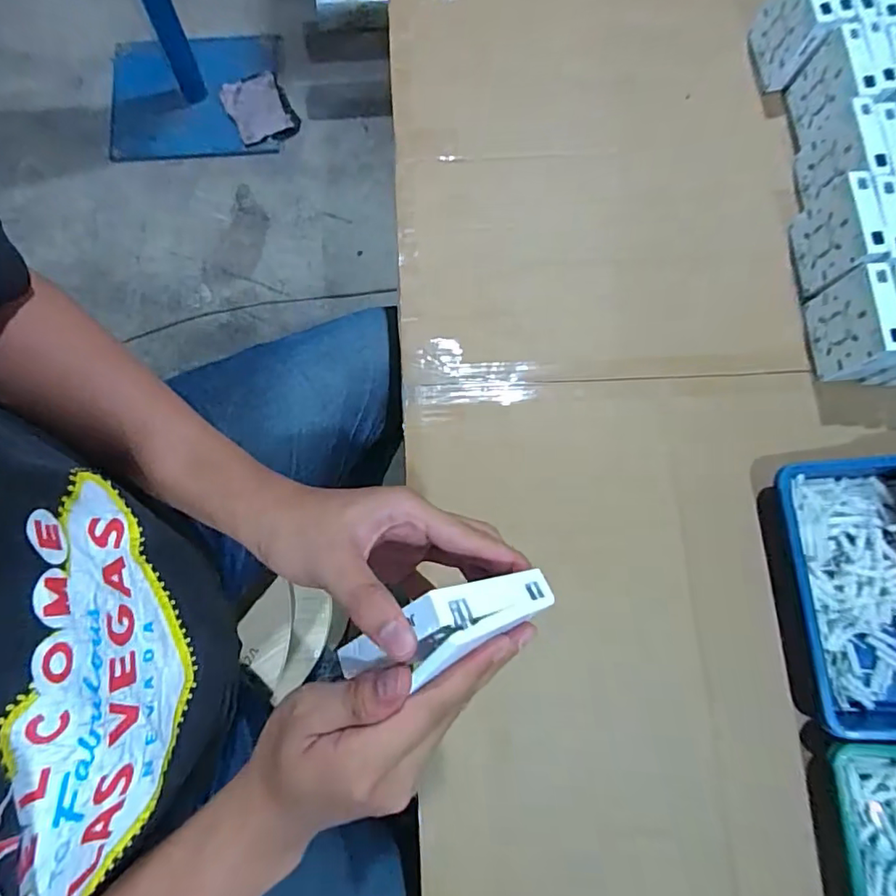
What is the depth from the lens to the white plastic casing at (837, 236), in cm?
56.1
